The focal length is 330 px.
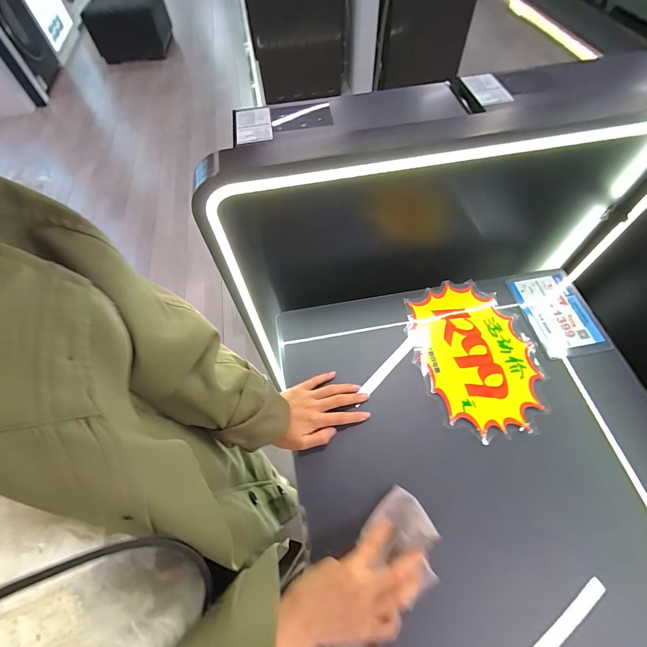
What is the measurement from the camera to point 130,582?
0.24 metres

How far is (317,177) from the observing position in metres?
0.41

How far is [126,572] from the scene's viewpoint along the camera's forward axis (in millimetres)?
245

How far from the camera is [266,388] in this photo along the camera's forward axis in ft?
1.41

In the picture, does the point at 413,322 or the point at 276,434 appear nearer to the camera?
the point at 276,434

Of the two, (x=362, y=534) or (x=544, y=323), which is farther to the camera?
(x=544, y=323)

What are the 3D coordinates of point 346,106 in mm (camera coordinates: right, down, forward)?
(73, -686, 1052)

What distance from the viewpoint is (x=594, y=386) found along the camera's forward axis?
0.53m

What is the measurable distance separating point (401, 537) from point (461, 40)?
2393 millimetres

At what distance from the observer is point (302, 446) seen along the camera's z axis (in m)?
0.45

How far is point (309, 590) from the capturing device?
1.131ft

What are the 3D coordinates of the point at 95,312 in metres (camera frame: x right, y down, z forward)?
(-0.149, -0.007, 0.217)

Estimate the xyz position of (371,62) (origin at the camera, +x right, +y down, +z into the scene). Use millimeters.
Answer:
(274, -1481, 1889)

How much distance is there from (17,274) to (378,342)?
746mm

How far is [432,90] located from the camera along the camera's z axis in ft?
3.45

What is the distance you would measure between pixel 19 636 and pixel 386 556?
32.4 centimetres

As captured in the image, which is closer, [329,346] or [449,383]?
[449,383]

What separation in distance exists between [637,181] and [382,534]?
0.67m

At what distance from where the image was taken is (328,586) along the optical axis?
34.6 cm

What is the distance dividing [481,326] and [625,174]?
0.36m

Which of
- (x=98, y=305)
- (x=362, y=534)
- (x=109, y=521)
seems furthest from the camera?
(x=362, y=534)

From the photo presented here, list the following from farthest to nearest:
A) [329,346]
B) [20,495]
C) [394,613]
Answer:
[329,346], [394,613], [20,495]

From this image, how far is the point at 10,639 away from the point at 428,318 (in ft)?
1.82
